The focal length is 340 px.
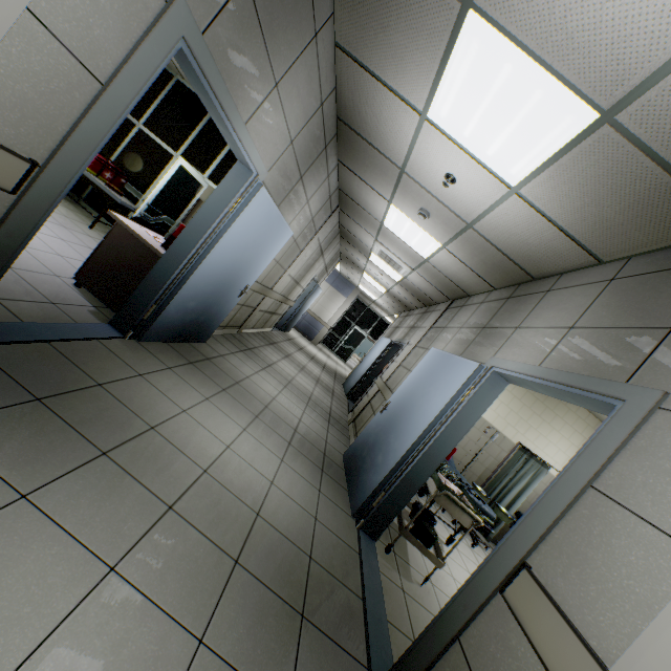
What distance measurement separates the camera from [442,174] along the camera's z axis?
338 cm

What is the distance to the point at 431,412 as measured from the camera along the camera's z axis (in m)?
3.50

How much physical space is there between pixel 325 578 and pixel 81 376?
2.26 m

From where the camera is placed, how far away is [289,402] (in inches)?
211

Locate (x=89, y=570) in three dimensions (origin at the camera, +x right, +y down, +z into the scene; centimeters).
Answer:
(-103, 98, 140)

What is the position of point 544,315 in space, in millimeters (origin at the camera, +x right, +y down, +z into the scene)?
(1964, -192, 3150)

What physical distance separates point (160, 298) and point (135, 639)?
8.96ft

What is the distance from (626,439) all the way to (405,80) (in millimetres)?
2865

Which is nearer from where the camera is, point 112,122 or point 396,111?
point 112,122

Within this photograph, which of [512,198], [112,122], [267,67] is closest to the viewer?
[112,122]

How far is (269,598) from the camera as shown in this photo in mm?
1916

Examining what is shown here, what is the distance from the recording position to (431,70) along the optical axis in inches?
95.1

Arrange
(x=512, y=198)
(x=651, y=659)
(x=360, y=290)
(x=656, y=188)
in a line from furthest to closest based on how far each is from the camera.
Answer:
(x=360, y=290), (x=512, y=198), (x=656, y=188), (x=651, y=659)

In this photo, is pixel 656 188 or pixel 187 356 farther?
pixel 187 356

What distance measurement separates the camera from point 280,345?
362 inches

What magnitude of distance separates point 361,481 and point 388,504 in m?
0.52

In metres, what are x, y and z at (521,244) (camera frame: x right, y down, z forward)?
(1.92, -0.94, 3.47)

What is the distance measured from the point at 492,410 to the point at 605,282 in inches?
184

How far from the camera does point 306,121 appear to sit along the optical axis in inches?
134

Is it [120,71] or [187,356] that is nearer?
[120,71]

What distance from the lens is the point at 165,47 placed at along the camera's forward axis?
1684 millimetres

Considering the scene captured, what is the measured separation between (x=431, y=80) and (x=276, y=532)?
351 centimetres

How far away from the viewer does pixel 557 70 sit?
1840 millimetres
